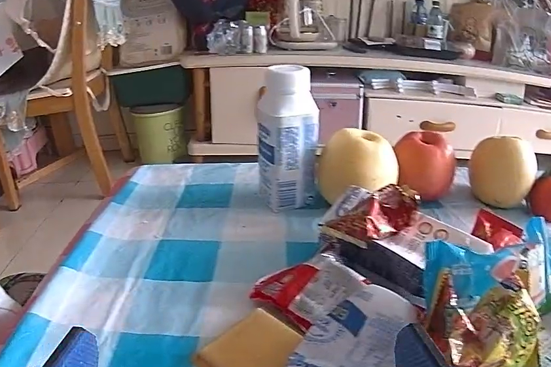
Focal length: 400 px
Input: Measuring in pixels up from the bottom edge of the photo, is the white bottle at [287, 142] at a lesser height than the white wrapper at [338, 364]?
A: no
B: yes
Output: A
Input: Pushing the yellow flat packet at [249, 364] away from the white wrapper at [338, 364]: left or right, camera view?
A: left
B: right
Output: A
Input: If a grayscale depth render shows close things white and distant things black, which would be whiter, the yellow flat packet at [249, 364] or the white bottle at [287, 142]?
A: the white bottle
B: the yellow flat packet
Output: B
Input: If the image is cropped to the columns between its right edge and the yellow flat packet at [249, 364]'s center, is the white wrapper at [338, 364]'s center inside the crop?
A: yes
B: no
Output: A
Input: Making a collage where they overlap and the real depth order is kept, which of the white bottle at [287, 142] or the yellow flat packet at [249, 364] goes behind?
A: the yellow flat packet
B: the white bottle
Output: B
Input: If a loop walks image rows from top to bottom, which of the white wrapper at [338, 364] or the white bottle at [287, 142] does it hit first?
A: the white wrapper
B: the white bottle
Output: B
